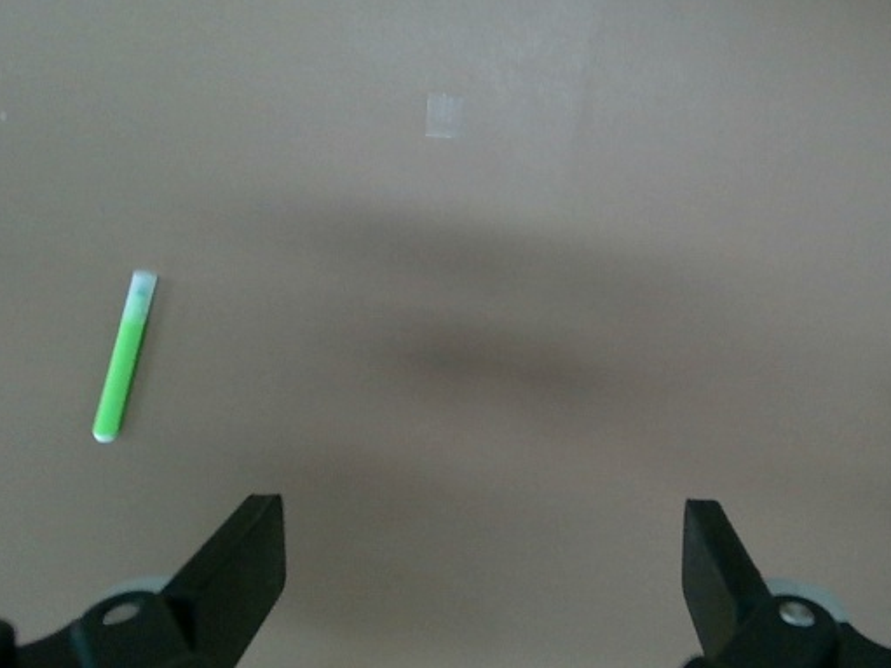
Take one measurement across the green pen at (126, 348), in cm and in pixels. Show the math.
Physical span ~ 13.6 cm
Opposite edges: (103, 441), (147, 270)
Span in pixels = sqrt((147 - 103)**2 + (441 - 270)**2) = 177 px
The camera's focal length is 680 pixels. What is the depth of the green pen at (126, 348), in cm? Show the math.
Depth = focal length * physical span / span in pixels = 680 * 13.6 / 177 = 52.2 cm
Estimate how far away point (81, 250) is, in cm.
48.3
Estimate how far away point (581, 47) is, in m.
0.467
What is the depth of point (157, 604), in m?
0.106
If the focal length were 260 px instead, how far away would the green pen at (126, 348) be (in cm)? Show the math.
Depth = focal length * physical span / span in pixels = 260 * 13.6 / 177 = 20.0 cm
